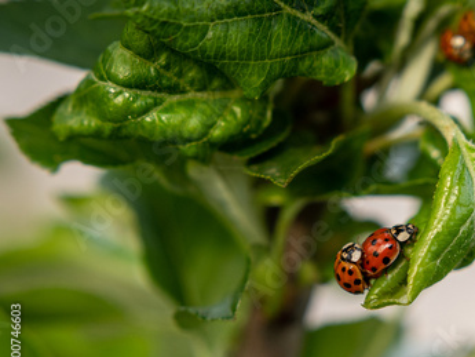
Q1. How wide must the gripper open to fit around the mating ladybug pair at (371,257)?
A1. The mating ladybug pair at (371,257): about 5 mm.

Q2. Tell me the actual length of the mating ladybug pair at (371,257).
A2. Looks like 11 mm.

Q3. Depth to the ladybug at (466,39), please.
A3. 129 mm, roughly.

